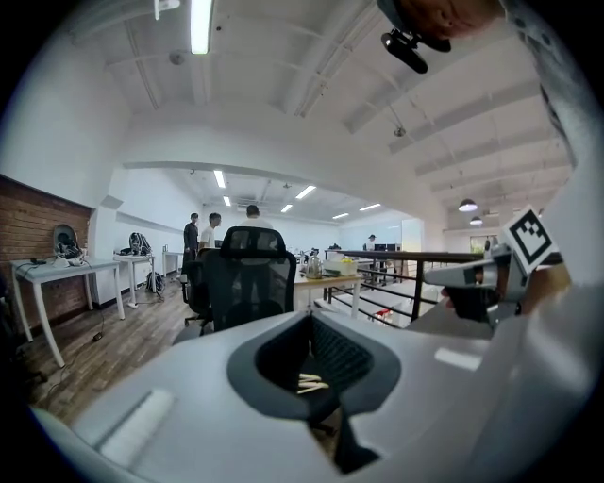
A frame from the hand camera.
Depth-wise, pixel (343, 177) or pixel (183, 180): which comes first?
pixel (343, 177)
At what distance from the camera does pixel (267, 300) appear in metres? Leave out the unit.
0.73
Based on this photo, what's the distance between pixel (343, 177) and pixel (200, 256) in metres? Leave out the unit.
2.57
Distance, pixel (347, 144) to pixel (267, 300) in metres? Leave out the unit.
3.21
